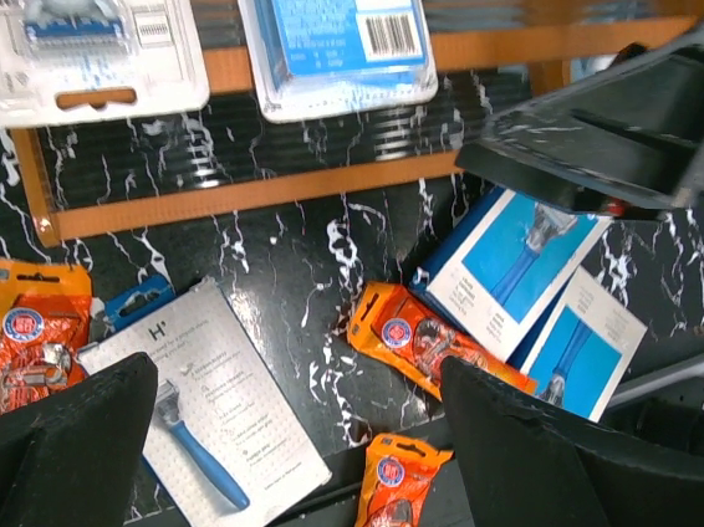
Prompt: Tapping the blue box at (511, 254) on its right edge sends it which way, away from the centre or toward the centre of the image?
Response: Toward the centre

Prompt: A puck slides from the orange bag at (36, 305) horizontally toward the left border of the image. Will it go over the image's central vertical line?
Response: No

Prompt: Which side edge of the image is the blue box at (511, 254) not close to, left or right?
Response: Left

